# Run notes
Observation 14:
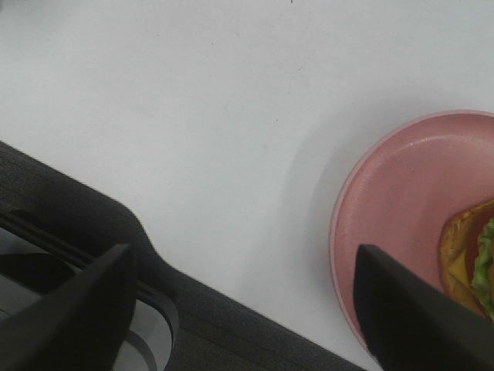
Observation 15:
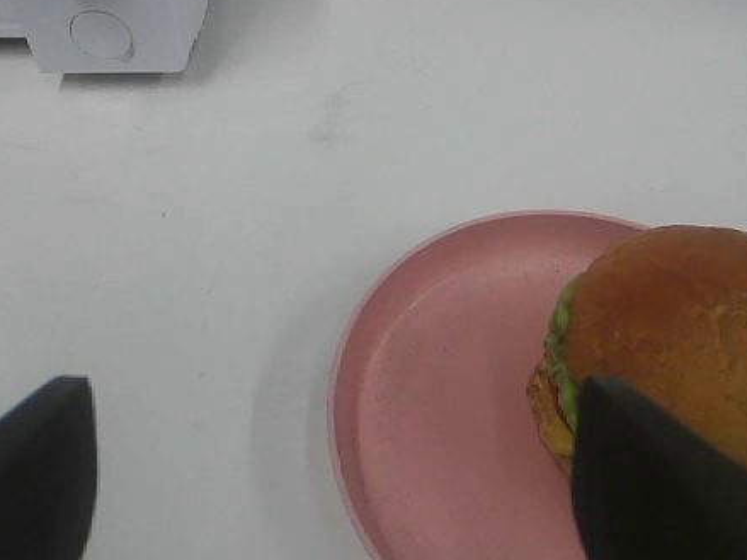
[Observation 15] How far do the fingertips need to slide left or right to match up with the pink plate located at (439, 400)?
right 5.1 cm
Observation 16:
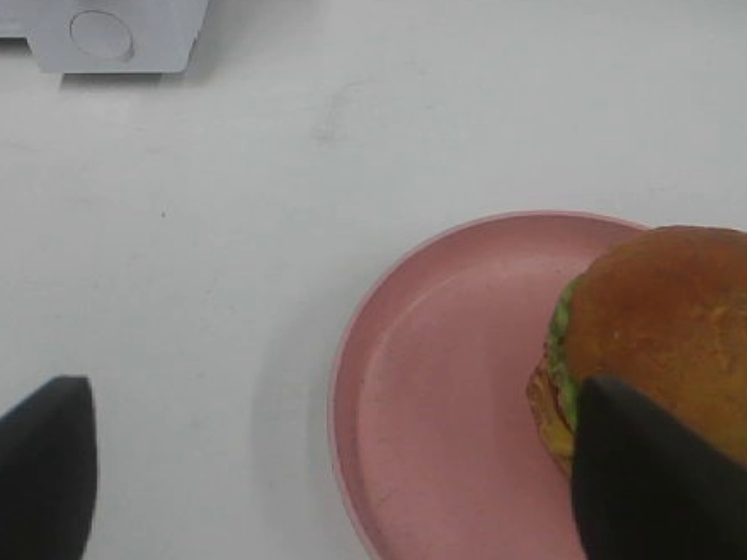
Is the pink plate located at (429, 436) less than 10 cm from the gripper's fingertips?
no
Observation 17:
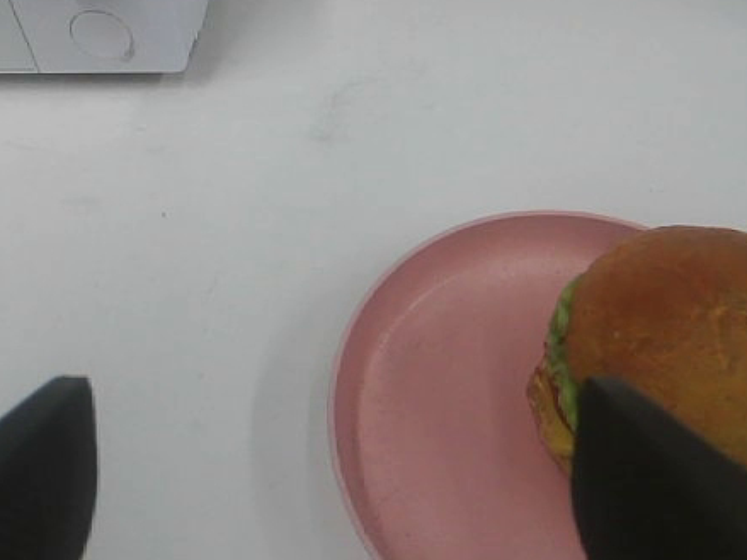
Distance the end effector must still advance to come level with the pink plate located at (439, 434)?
about 20.9 cm
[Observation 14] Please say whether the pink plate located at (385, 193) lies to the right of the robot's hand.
yes
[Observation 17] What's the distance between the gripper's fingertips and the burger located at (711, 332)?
about 20.2 cm
